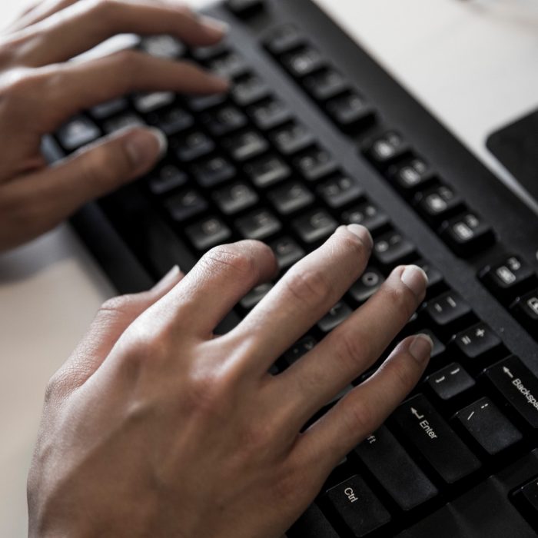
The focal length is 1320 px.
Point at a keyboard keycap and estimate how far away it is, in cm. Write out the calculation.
Pixel: (435, 440)
Endpoints: (403, 403), (466, 475)
Span in the image = √((466 − 403)² + (475 − 403)²) = 96 px
Actual span ≈ 3.6 cm
Depth = focal length × actual span / span in the image = 1320 × 3.6 / 96 = 49.5 cm
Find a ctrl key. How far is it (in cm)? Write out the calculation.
Pixel: (357, 506)
Endpoints: (335, 486), (380, 527)
Span in the image = √((380 − 335)² + (527 − 486)²) = 61 px
Actual span ≈ 2.2 cm
Depth = focal length × actual span / span in the image = 1320 × 2.2 / 61 = 47.6 cm
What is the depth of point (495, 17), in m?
0.653
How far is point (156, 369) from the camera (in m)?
0.486
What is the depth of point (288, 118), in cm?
59.5
